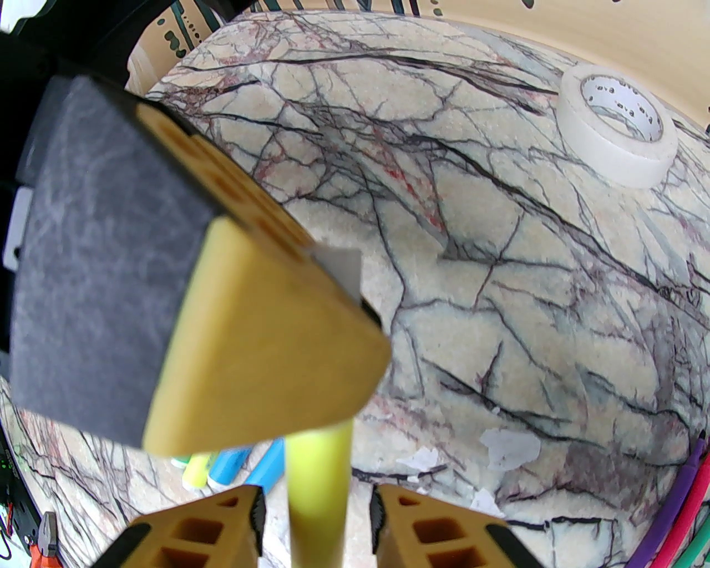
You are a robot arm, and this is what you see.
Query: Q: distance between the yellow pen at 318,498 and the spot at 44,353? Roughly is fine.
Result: 7 centimetres
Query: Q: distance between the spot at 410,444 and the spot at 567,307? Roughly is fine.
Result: 12 centimetres
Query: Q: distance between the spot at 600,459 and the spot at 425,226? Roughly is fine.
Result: 19 centimetres
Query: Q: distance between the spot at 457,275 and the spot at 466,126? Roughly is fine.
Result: 13 centimetres
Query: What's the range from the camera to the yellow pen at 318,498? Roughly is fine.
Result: 8 centimetres
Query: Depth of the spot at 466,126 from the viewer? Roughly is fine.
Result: 26 centimetres
